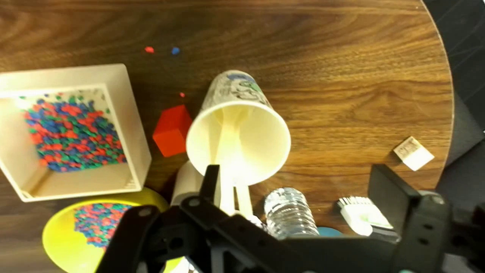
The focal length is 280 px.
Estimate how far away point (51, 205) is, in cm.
40.7
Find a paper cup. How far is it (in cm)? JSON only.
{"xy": [238, 140], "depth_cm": 27.5}
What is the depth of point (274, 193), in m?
0.417
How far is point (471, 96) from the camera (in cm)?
157.8
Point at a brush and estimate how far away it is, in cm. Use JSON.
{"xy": [365, 215], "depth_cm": 41.4}
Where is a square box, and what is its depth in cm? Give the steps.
Location: (136, 151)
Edge pixels: (67, 68), (78, 196)
Size in the image = sqrt((78 - 67)^2 + (196 - 68)^2) = 128 px
Actual size ≈ 14.1 cm
Distance = focal length * actual size / size in the image = 280 * 14.1 / 128 = 30.8 cm
